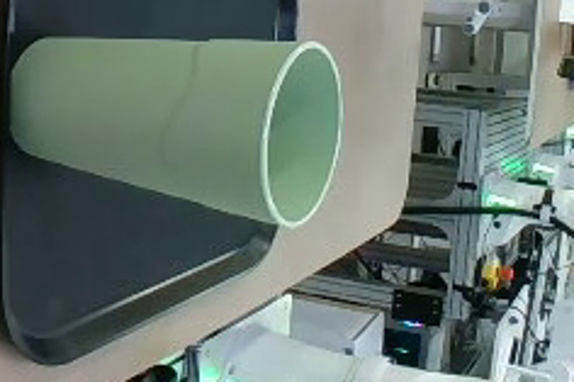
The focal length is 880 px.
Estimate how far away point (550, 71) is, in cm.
243.8
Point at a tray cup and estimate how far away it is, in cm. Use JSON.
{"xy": [176, 125], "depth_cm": 38.4}
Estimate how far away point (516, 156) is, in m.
2.814
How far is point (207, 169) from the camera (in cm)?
38.0
